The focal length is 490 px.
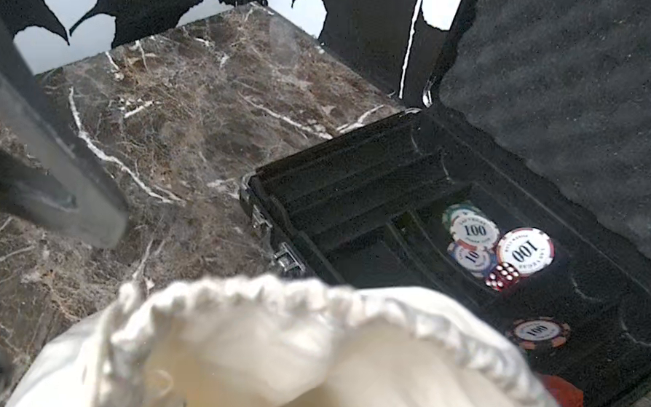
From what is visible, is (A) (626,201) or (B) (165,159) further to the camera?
(B) (165,159)

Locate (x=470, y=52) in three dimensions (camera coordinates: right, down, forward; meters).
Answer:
(0.121, -0.118, 0.495)

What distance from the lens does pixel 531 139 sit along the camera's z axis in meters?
0.460

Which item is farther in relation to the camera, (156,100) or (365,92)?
(365,92)

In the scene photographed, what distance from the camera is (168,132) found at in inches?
20.49

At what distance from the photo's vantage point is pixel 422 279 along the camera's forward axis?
16.15 inches

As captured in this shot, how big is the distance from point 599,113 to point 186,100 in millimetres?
388

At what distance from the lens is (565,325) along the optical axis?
37.0 centimetres

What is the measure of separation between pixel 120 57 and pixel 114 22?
77 mm

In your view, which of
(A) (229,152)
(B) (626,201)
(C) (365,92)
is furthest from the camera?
(C) (365,92)

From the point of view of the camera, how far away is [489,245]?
17.29 inches

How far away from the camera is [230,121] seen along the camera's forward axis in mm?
545

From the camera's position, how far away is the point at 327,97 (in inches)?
23.42

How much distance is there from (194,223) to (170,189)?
0.052 meters

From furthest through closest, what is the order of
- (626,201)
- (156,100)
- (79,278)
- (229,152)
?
(156,100) > (229,152) > (626,201) > (79,278)

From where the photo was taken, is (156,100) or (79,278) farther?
(156,100)

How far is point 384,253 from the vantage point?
0.425 meters

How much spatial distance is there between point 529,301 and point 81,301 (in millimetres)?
349

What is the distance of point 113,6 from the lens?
2.138 ft

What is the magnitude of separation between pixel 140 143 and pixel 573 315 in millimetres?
415

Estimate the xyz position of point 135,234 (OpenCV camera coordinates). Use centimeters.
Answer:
(-17.0, 2.5, 41.4)

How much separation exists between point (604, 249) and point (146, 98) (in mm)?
461

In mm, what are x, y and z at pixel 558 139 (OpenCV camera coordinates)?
(179, -41, 444)
